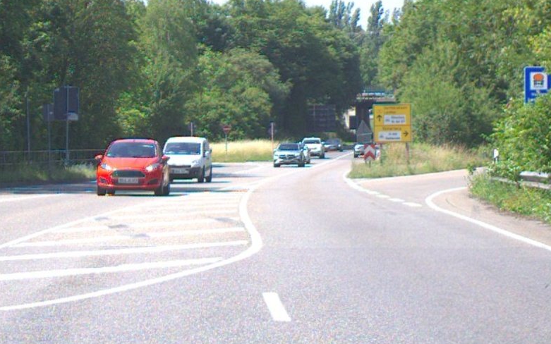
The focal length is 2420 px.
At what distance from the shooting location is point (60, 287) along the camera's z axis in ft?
70.4

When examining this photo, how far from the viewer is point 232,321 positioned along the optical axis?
707 inches

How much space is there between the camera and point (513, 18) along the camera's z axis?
62.9 meters

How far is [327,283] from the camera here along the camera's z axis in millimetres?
22396

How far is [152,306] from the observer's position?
63.5ft
